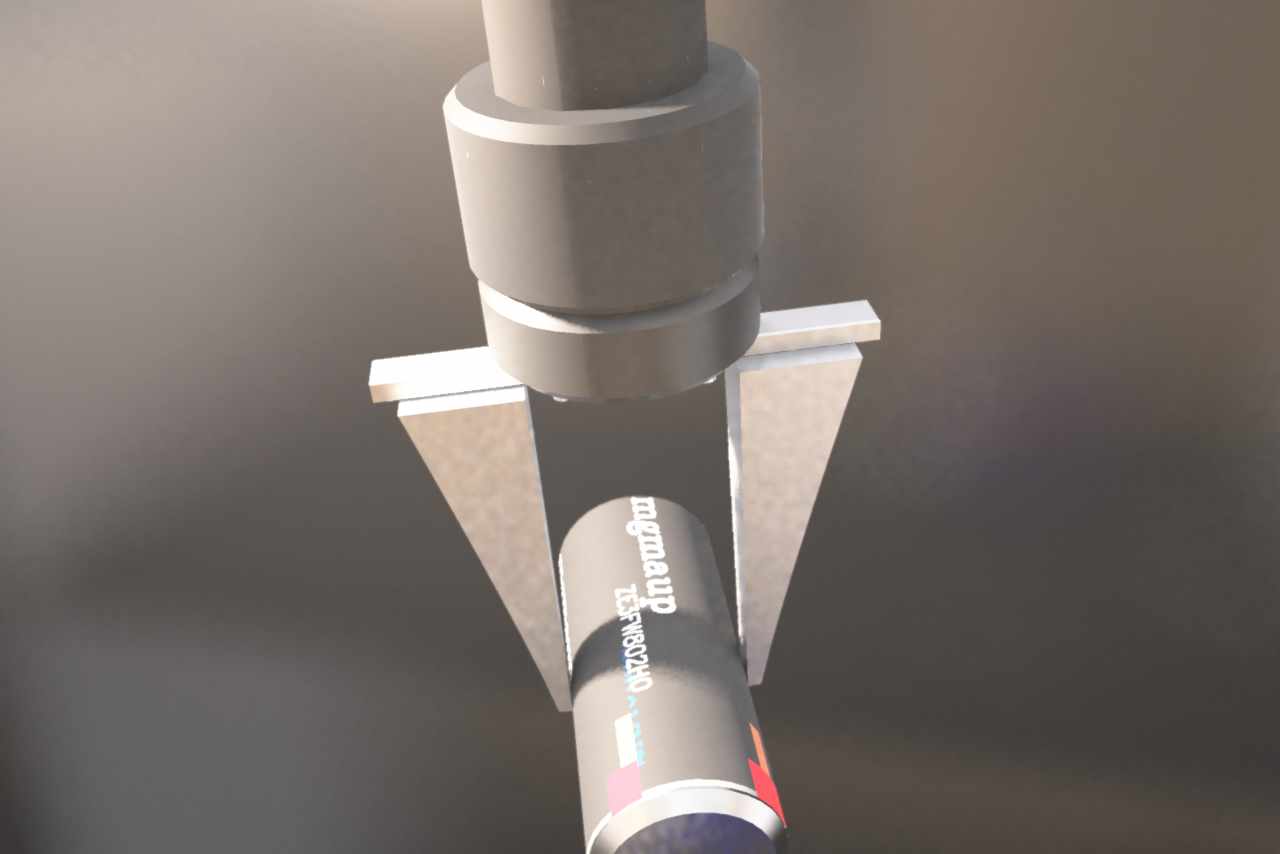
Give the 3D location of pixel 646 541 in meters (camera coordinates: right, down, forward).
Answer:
(0.002, 0.037, 0.387)

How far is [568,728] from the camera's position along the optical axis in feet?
2.184

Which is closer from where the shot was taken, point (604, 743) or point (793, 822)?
point (604, 743)

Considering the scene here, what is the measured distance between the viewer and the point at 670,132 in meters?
0.242

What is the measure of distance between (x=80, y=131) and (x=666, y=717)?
0.425 m

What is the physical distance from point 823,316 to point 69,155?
0.429 m

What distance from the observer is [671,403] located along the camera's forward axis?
0.564 metres

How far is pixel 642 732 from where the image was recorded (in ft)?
1.054

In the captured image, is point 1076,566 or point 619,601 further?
point 1076,566

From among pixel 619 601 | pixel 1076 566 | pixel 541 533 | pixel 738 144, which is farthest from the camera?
pixel 1076 566

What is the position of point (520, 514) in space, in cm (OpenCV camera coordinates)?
(-3.1, 2.3, 31.7)

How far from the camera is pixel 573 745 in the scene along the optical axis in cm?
67.0

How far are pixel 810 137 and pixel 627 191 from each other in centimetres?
27.0

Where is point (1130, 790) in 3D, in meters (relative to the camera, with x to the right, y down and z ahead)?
(0.243, 0.180, 0.602)

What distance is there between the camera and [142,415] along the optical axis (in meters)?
0.636

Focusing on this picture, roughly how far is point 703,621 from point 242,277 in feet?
1.096

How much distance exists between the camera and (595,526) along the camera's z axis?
401 millimetres

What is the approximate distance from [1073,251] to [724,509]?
0.646ft

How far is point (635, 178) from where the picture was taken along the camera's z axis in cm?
24.5

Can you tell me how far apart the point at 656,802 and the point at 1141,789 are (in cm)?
39.5

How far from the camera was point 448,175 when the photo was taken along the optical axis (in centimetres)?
53.9

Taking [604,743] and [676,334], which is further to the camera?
[604,743]

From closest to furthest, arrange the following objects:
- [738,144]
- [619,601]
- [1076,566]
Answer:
[738,144] < [619,601] < [1076,566]
